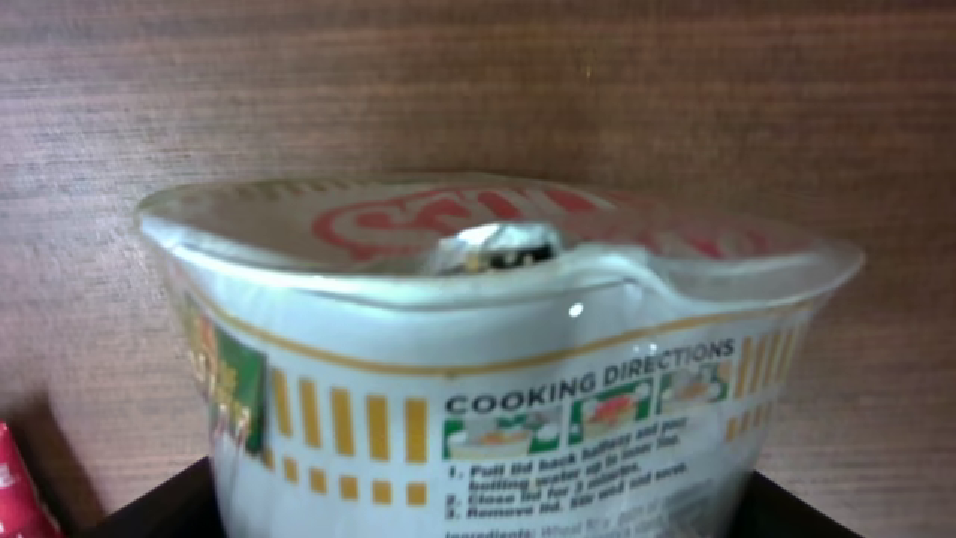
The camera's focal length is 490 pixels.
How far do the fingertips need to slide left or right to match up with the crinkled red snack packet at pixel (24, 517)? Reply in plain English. About 12.4 centimetres to the left, I think.
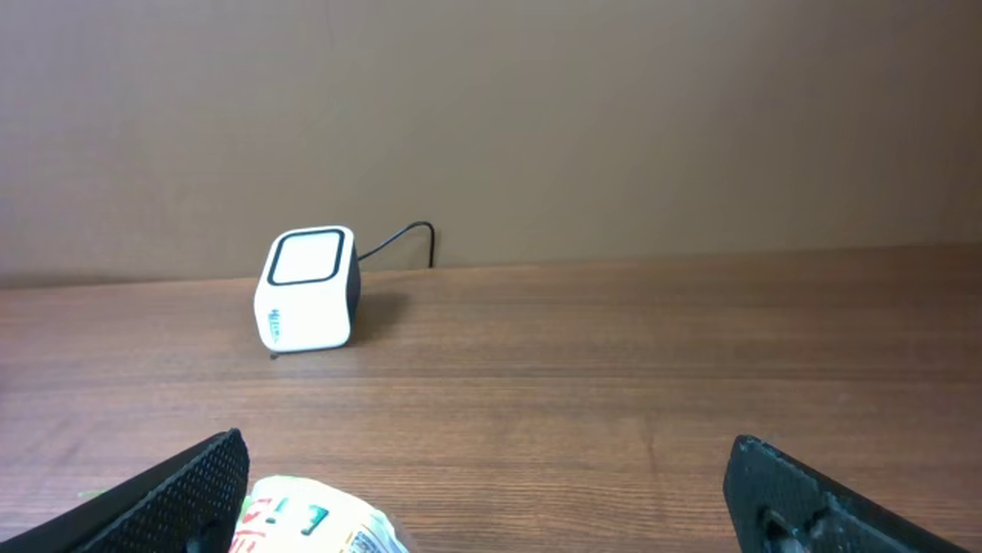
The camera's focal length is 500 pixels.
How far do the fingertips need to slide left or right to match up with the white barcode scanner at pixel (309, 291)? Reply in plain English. About 17.1 centimetres to the left, I think.
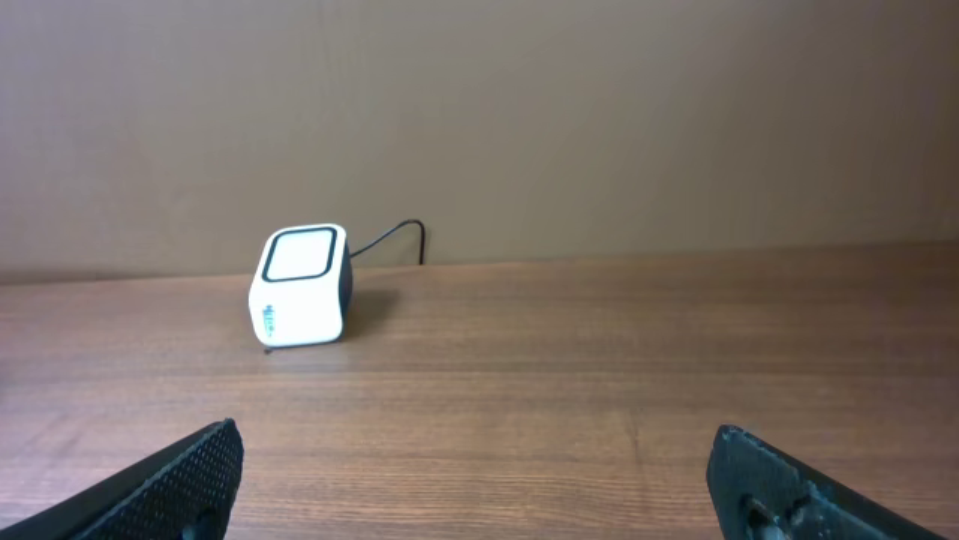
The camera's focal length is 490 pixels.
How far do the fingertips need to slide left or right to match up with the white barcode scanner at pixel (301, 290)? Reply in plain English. About 17.1 centimetres to the left, I think.
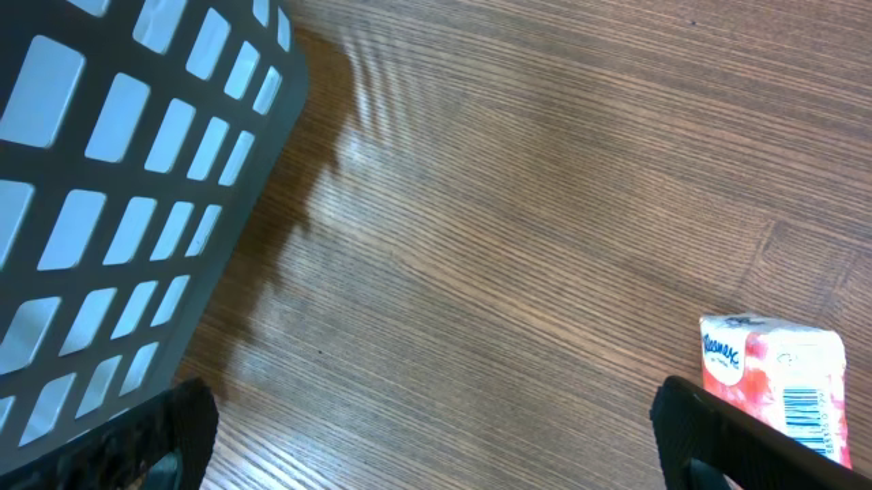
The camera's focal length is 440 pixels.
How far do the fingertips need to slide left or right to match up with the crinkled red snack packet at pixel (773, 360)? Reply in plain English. About 12.6 centimetres to the right, I think.
